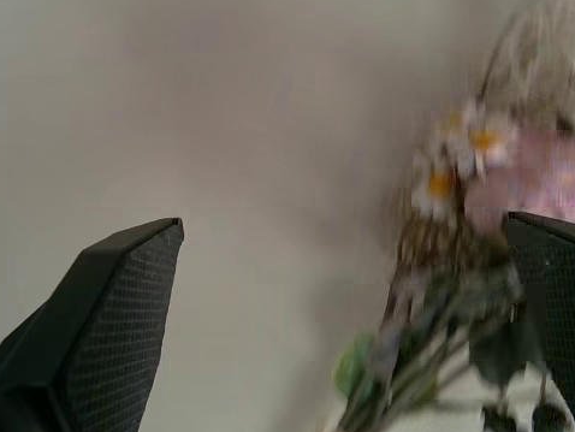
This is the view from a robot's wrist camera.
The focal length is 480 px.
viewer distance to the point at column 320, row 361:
7.6 in
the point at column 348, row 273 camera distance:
8.0 in
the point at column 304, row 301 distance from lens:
7.9 in
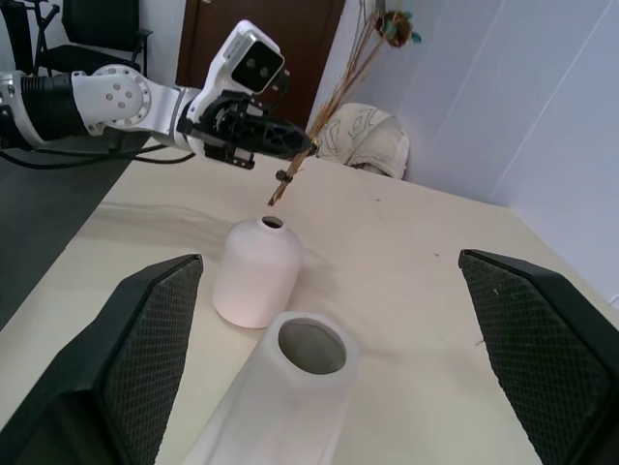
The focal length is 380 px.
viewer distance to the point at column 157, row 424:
2.8 in
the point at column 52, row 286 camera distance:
12.9 in
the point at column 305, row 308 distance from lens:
16.1 in
